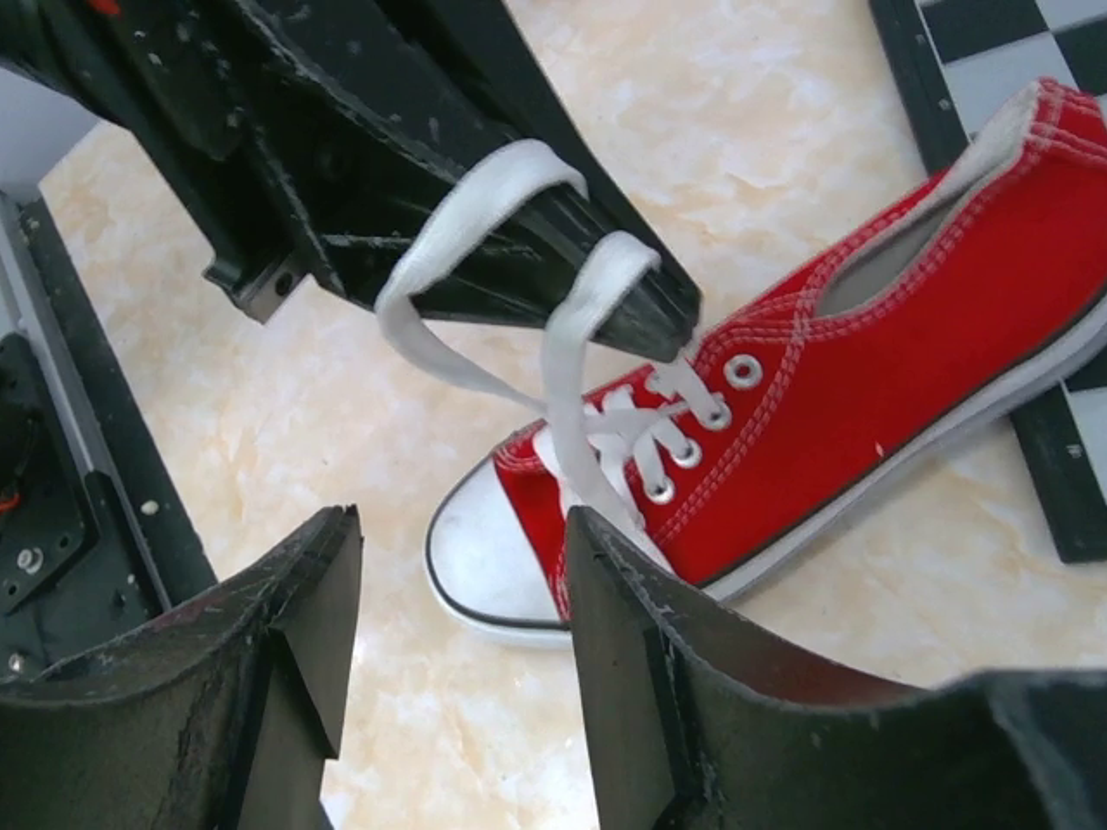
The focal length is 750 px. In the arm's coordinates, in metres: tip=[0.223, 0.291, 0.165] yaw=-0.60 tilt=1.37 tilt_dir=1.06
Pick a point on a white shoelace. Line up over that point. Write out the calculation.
White shoelace: pixel (627, 431)
Where the gripper would land: (628, 655)
Error right in the picture ≈ 0.019 m
Error up in the picture ≈ 0.057 m
Picture right, in the arm's axes = (cos(yaw), sin(yaw)) = (cos(-0.60), sin(-0.60)) = (0.825, -0.565)
Picture up, in the arm's axes = (-sin(yaw), cos(yaw)) = (0.565, 0.825)
Move = error right × picture right + error up × picture up = 0.019 × (0.825, -0.565) + 0.057 × (0.565, 0.825) = (0.048, 0.036) m
Target = tip + move = (0.223, 0.291) + (0.048, 0.036) = (0.271, 0.327) m
Length of the move = √(0.048² + 0.036²) = 0.060 m
Lined up to begin with (within 0.02 m)? 0.060 ≥ 0.02, so no
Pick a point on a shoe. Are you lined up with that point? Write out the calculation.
Shoe: pixel (953, 310)
Where the gripper would land: (628, 655)
Error right in the picture ≈ 0.117 m
Error up in the picture ≈ 0.074 m
Picture right, in the arm's axes = (cos(yaw), sin(yaw)) = (cos(-0.60), sin(-0.60)) = (0.825, -0.565)
Picture up, in the arm's axes = (-sin(yaw), cos(yaw)) = (0.565, 0.825)
Move = error right × picture right + error up × picture up = 0.117 × (0.825, -0.565) + 0.074 × (0.565, 0.825) = (0.138, -0.005) m
Target = tip + move = (0.223, 0.291) + (0.138, -0.005) = (0.361, 0.286) m
Length of the move = √(0.138² + (-0.005)²) = 0.138 m
Lined up (within 0.02 m)? 0.138 ≥ 0.02, so no
